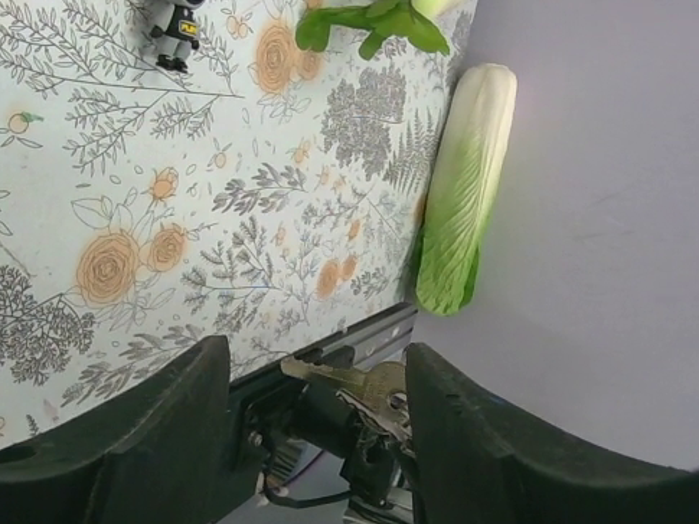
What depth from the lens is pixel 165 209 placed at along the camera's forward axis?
1.031 ft

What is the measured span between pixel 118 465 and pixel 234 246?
32.1 cm

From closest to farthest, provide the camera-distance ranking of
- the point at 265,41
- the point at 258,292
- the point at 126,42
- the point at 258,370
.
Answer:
the point at 126,42 → the point at 265,41 → the point at 258,292 → the point at 258,370

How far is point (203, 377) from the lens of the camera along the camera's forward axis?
4.38 inches

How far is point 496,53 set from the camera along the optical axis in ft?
2.277

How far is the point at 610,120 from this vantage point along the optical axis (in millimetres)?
653

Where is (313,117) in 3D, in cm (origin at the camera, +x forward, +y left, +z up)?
(42.5, 2.7, 10.8)

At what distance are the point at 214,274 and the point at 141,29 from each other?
0.517ft

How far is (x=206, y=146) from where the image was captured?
33.0cm

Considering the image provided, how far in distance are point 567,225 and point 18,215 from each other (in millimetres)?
604

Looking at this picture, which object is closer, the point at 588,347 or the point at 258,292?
the point at 258,292

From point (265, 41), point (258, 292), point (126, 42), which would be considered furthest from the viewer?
point (258, 292)

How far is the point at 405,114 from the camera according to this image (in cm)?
57.7

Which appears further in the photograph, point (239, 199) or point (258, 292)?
point (258, 292)

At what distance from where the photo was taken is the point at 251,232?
1.296 feet

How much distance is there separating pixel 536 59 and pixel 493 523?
0.695 meters

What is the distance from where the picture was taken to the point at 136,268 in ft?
1.008

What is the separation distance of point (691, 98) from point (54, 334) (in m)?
0.651

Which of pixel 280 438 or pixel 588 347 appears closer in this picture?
pixel 280 438

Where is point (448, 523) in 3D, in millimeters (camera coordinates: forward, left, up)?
(91, -16, -43)

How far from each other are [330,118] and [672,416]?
0.535 metres

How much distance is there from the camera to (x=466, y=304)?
72.5cm

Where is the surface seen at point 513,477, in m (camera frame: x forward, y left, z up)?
(0.064, -0.019, -0.025)
